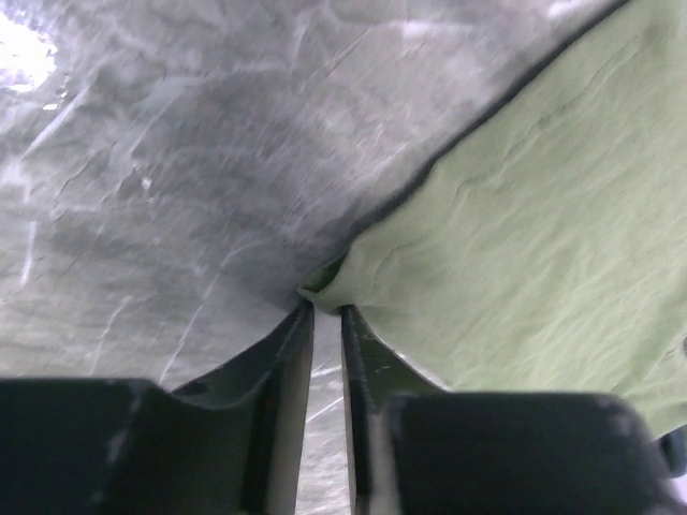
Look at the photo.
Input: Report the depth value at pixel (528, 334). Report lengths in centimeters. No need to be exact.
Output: 21
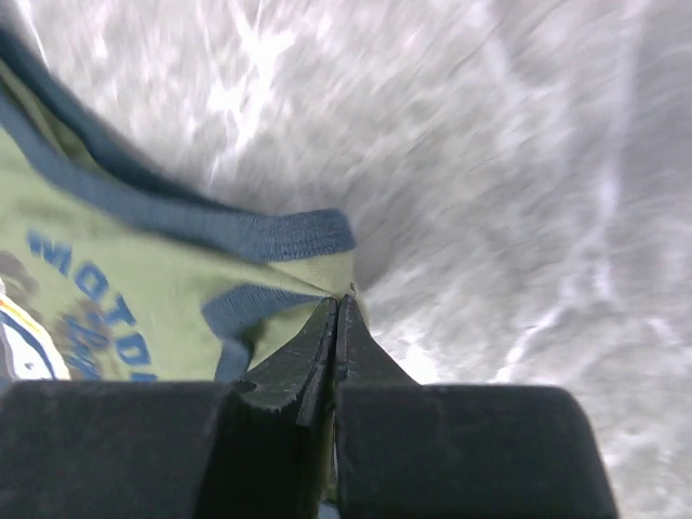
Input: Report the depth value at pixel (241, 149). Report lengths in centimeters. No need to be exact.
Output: 22
